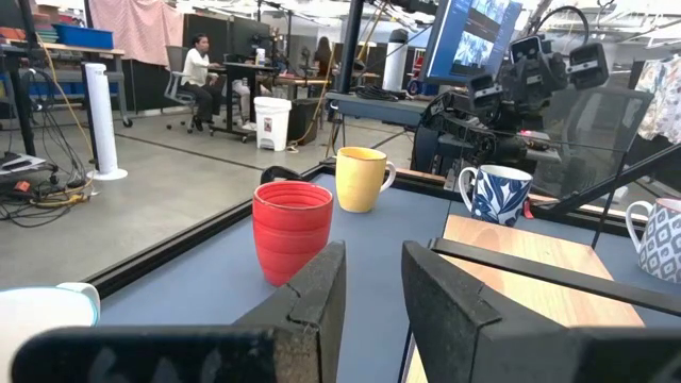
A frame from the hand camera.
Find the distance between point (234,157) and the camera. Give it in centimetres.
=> 335.7 centimetres
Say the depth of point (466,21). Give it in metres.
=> 1.007 metres
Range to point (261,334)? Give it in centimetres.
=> 3.5 centimetres
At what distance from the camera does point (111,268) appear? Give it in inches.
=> 14.7 inches
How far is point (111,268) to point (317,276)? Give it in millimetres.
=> 390 millimetres
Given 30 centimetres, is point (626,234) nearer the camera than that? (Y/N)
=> N
